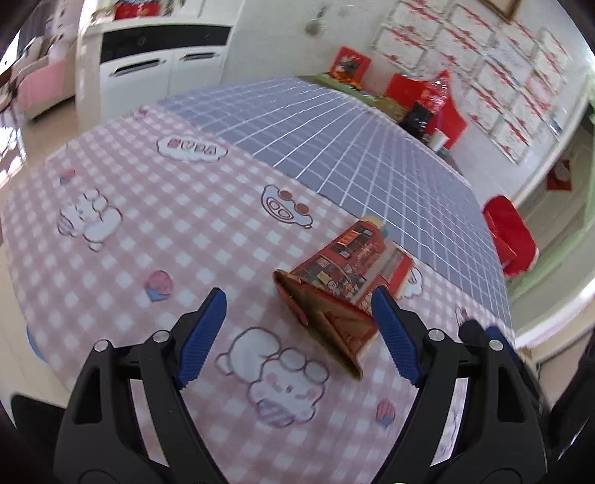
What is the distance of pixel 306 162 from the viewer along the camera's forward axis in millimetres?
333

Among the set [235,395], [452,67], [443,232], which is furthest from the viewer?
[452,67]

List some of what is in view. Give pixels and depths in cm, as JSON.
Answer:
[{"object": "pink checked tablecloth", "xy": [130, 242], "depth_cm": 15.8}, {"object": "carton", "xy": [346, 279], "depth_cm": 20.0}]

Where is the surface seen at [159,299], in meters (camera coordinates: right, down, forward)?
(-0.104, 0.052, 0.142)

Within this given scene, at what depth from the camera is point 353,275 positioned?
0.206 metres

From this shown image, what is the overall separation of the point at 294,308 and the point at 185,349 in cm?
9.4

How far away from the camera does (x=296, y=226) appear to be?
24.3cm

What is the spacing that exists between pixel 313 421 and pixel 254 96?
0.553 meters

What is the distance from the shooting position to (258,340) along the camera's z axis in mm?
153

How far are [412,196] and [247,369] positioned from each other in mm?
407

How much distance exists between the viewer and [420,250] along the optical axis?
0.302 metres

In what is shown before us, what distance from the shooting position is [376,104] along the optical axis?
0.830 m

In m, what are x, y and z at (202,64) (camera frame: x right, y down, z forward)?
(-0.581, -0.985, 1.018)

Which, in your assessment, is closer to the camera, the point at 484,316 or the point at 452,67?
the point at 484,316

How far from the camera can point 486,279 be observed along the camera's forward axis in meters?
0.339

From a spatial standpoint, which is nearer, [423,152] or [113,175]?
[113,175]

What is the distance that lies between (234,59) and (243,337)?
1.594 meters

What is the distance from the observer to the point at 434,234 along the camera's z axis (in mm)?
349
